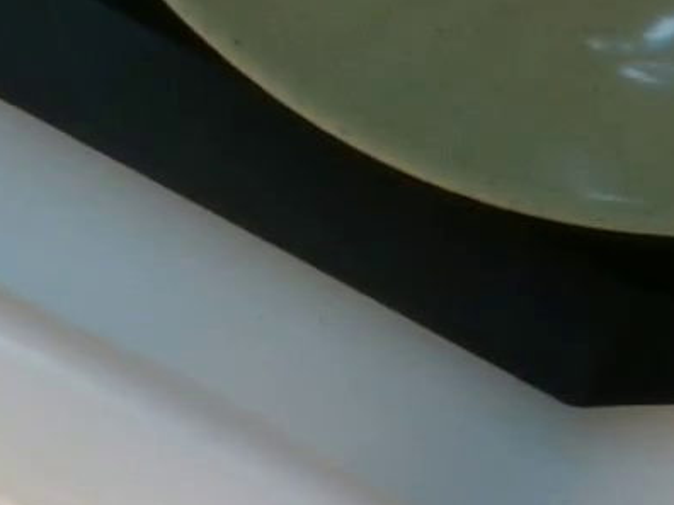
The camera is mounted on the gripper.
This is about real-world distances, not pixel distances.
I'd like to know the distance between the spot at pixel column 60, row 45 and the spot at pixel column 576, row 497. 13.3cm
How far is the spot at pixel column 60, row 45 from where the picture was taken? 28.2cm
What's the distance from my viewpoint to the spot at pixel column 53, row 252? 31.1cm
